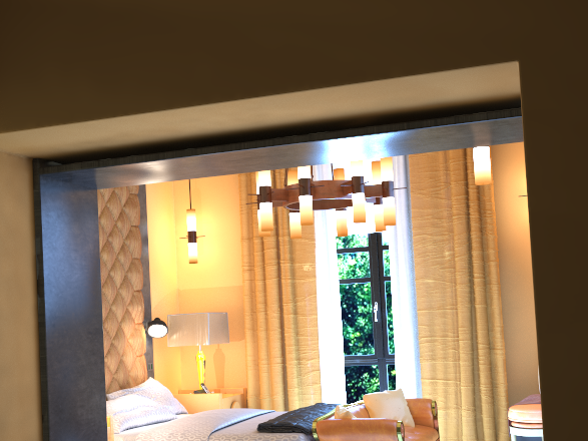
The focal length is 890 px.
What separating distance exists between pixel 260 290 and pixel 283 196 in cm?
221

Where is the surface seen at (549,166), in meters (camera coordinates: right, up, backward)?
(0.93, 0.19, -3.29)

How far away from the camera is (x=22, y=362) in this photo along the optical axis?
4355 millimetres

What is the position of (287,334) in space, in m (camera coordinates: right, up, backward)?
(-0.06, -1.07, -8.32)

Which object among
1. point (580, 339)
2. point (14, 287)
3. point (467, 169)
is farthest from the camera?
point (467, 169)

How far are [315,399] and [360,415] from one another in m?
1.48

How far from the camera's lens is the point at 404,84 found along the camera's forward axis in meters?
3.60

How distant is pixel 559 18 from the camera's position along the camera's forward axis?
3.33 m

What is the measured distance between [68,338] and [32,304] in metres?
0.32

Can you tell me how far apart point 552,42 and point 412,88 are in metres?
0.59

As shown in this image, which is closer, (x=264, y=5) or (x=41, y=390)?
(x=264, y=5)

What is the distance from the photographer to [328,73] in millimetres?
3584

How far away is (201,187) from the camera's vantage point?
29.4 ft

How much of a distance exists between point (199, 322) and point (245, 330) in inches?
21.9

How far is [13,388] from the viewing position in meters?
4.26

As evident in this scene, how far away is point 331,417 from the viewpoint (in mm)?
6318

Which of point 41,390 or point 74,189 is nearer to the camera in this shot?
point 41,390

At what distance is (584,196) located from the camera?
3238 mm

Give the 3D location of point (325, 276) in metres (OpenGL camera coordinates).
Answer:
(0.29, -0.52, -8.35)

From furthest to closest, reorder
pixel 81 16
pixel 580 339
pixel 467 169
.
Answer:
pixel 467 169 → pixel 81 16 → pixel 580 339

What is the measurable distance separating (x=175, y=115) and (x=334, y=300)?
4.69 meters

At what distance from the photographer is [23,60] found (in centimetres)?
403

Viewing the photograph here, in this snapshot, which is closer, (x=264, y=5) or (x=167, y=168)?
(x=264, y=5)
